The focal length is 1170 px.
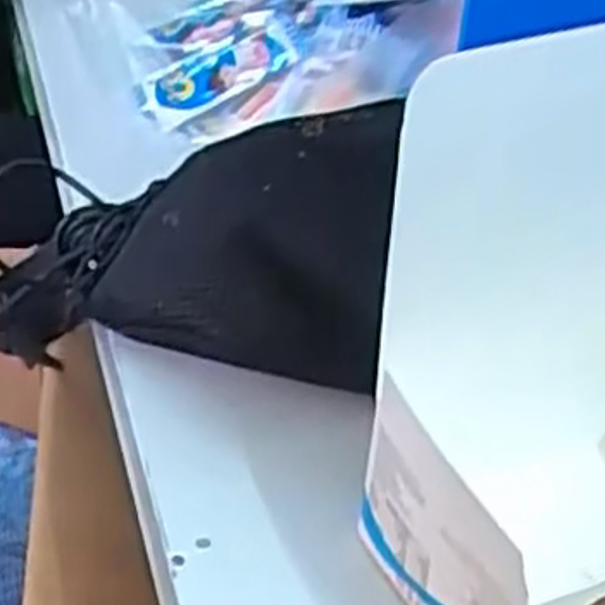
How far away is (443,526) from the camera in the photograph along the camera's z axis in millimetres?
387

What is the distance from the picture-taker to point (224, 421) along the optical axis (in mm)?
528

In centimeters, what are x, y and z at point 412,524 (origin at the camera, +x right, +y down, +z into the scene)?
(3.9, 7.8, 40.8)

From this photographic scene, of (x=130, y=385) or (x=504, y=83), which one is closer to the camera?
(x=504, y=83)

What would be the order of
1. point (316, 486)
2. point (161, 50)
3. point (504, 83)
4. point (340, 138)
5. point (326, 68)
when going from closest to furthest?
point (504, 83)
point (316, 486)
point (340, 138)
point (326, 68)
point (161, 50)

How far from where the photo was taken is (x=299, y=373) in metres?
0.53

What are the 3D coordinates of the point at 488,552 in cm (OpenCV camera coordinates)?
(5.9, 7.9, 36.6)

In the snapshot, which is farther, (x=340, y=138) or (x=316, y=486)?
(x=340, y=138)

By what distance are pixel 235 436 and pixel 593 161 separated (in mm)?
202

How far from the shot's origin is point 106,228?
1.778 ft

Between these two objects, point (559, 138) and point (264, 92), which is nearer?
point (559, 138)

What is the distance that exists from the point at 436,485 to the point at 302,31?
420mm

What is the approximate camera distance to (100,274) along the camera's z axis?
54.9 cm

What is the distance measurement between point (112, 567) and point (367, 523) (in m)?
0.15

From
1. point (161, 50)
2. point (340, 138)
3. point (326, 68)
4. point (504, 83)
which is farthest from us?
point (161, 50)

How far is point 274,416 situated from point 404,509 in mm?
123

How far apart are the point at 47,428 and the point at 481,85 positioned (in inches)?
14.05

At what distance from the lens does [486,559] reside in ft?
1.20

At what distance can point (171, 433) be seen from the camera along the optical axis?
20.82 inches

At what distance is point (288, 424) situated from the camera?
1.712ft

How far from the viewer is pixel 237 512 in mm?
513

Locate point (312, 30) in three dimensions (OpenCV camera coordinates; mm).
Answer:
(6, -165, 732)

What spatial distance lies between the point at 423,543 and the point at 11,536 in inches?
18.51
